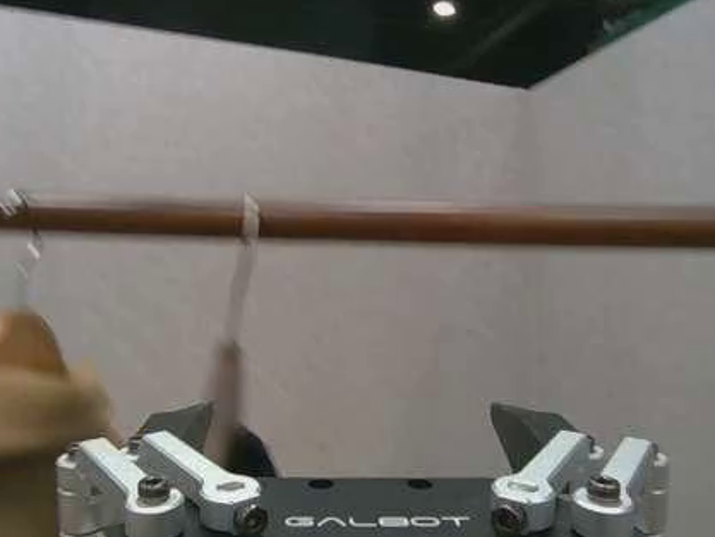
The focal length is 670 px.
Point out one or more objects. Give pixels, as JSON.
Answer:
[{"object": "hanger hook", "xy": [246, 253]}]

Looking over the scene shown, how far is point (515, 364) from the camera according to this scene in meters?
1.114

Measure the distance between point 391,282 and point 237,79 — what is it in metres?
0.381

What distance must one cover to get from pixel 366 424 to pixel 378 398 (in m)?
0.042

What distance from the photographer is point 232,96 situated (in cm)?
97.9

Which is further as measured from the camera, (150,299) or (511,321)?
(511,321)

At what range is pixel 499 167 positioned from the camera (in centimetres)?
114.8

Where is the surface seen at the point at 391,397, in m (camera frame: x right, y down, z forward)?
(0.051, 0.195, 1.029)

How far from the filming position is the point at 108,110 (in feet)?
3.032

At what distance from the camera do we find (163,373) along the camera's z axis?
916mm

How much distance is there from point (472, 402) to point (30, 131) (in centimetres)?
76.8

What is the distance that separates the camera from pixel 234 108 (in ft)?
3.214

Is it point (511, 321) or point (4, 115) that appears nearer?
point (4, 115)

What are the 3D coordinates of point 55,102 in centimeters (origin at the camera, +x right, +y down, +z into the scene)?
(-41.4, -22.8, 89.9)

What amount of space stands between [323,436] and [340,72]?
0.559 metres

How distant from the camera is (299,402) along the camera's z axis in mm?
975

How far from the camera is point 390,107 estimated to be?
1.072 meters
